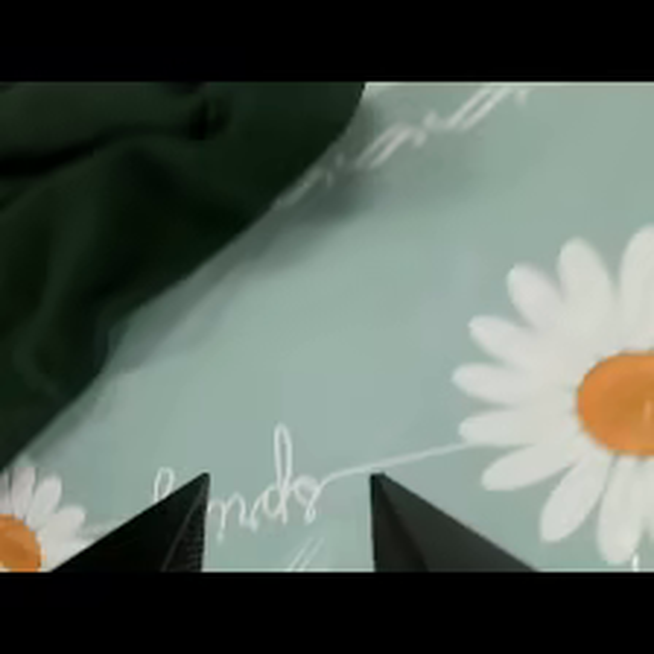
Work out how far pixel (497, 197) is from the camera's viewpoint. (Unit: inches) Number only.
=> 9.6
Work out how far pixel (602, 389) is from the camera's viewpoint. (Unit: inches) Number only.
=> 9.8
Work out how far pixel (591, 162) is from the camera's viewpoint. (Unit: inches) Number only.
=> 9.0
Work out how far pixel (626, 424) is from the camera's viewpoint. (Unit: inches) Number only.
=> 9.8
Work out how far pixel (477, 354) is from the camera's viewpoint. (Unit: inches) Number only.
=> 10.3
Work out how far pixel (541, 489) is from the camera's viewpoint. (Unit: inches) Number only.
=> 10.5
